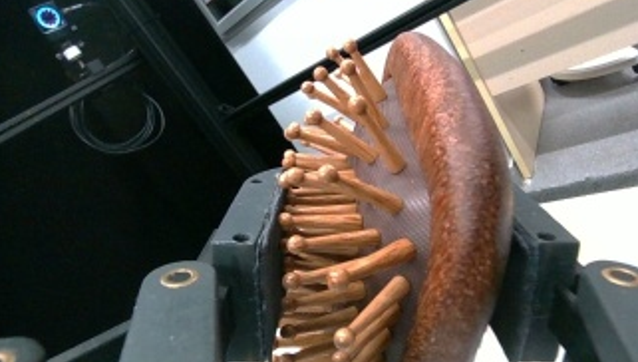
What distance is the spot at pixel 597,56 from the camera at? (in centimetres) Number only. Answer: 110.9
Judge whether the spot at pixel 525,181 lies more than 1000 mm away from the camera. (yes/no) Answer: yes
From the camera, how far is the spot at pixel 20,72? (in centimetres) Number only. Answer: 119.1
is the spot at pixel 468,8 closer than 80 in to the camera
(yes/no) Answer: yes
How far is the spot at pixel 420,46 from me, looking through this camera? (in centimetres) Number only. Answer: 9.7
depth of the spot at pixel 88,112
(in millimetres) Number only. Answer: 1314
